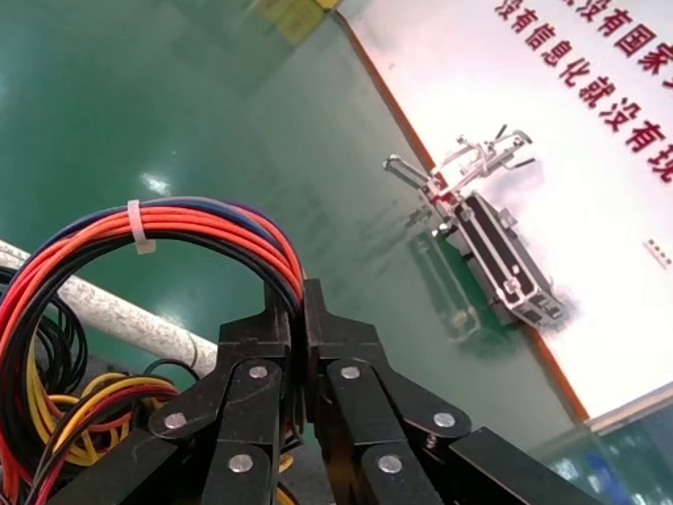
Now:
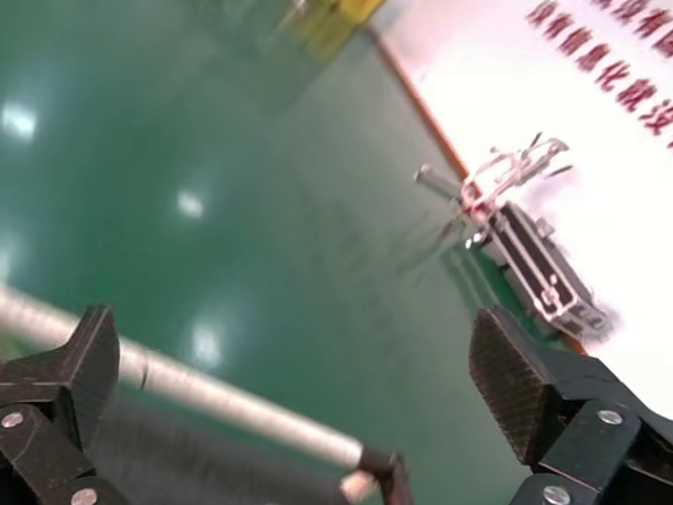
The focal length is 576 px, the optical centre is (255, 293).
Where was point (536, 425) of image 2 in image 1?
on the gripper
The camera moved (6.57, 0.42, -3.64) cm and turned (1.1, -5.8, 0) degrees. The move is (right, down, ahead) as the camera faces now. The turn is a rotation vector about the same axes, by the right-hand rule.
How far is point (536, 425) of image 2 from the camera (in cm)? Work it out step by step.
Match in image 1: it moves with the camera, so can't triangulate
Estimated depth ≈ 11.7 cm
